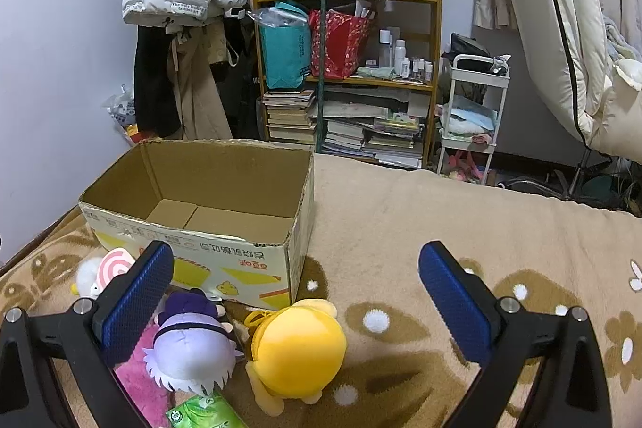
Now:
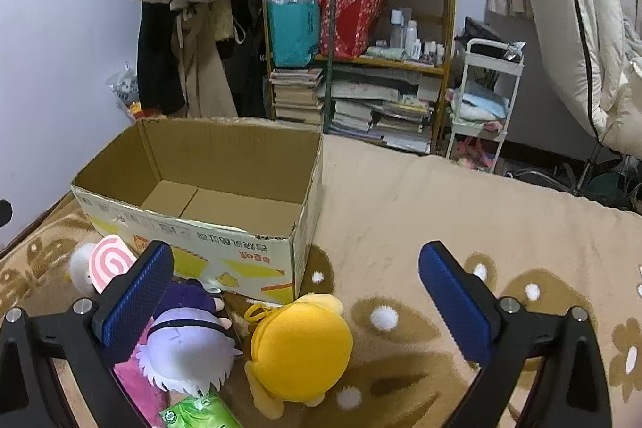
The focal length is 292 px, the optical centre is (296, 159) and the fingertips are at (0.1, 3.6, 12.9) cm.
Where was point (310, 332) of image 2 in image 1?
[306, 334]
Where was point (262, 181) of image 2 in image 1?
[258, 198]
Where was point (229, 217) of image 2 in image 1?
[227, 231]
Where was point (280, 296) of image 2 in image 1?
[277, 302]
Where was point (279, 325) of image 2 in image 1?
[276, 327]
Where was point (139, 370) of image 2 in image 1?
[146, 373]
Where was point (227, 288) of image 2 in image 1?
[227, 297]
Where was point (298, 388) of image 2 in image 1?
[296, 385]
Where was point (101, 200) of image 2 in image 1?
[108, 215]
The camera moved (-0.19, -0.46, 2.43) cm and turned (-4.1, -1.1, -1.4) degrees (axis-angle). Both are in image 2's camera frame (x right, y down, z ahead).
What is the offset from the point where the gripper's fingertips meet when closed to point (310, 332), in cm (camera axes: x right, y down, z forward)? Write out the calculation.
Same point in image 1: (306, 334)
Lens distortion: significant, but it mostly cancels in the depth
Without the rotation = (306, 334) rotated by (4.1, 1.1, 1.4) degrees = (307, 307)
Parallax in y = 307 - 332 = -25 px
Pixels from centre = 307 - 159 = 148 px
Depth = (focal length · move down - pixels from centre · move ahead) / parallax = (292 · (-0.46) - 148 · 2.43) / (-25) = (-134.32 - 359.64) / (-25) = -493.96 / (-25) = 19.8 cm
Right of the camera ≈ 1.1 cm
Down from the camera ≈ 13.5 cm
Offset = (right, down, depth) - fingertips = (1.1, 13.5, 19.8) - (0.1, 3.6, 12.9) = (1.0, 9.9, 6.9) cm
Between the fingers? no
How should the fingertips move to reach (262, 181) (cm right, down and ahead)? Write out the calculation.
Same point in image 1: (258, 198)
Lens distortion: small
Without the rotation = (258, 198) rotated by (4.1, 1.1, 1.4) degrees = (263, 176)
Parallax in y = 176 - 181 = -5 px, too small to triangulate
Estimated depth ≈ 35.5 cm
Right of the camera = (x - centre x) · depth / focal length = (262 - 296) · 35.5 / 292 = -4.1 cm
Down from the camera = (y - centre y) · depth / focal length = (181 - 159) · 35.5 / 292 = 2.7 cm
Offset = (right, down, depth) - fingertips = (-4.1, 2.7, 35.5) - (0.1, 3.6, 12.9) = (-4.2, -0.9, 22.6) cm
Between the fingers? no
